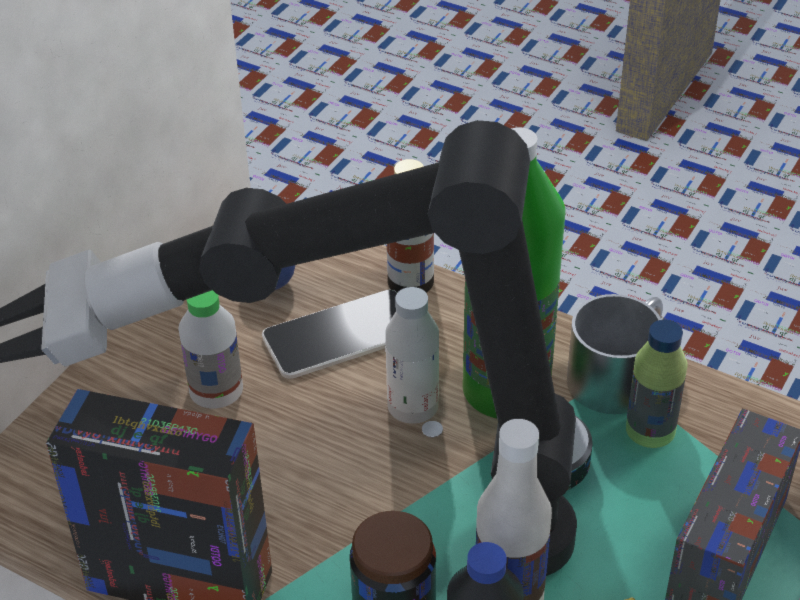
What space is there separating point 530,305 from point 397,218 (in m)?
0.123

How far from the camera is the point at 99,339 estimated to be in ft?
3.945

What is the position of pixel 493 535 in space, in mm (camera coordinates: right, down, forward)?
(74, 187, 1150)

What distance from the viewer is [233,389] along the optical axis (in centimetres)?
143.2

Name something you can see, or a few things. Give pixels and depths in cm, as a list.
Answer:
- box (161,500): 115.7 cm
- phone (331,335): 149.7 cm

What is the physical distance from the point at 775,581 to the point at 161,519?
0.539 meters

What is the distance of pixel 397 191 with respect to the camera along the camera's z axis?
3.476 feet

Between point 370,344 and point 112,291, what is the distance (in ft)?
1.179

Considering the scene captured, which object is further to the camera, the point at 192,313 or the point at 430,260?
the point at 430,260

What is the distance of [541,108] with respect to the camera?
335.0 centimetres

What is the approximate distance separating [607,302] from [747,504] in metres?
0.288

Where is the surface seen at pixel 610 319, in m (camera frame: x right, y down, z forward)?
(0.211, 0.020, 1.452)

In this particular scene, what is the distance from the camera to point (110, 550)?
1.227 meters

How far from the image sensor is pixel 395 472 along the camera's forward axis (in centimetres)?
137.5

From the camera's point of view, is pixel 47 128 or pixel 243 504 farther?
pixel 47 128

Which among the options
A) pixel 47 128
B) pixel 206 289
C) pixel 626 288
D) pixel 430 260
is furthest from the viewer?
pixel 626 288

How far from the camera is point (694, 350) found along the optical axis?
2780 mm

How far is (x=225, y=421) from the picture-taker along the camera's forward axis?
45.55 inches
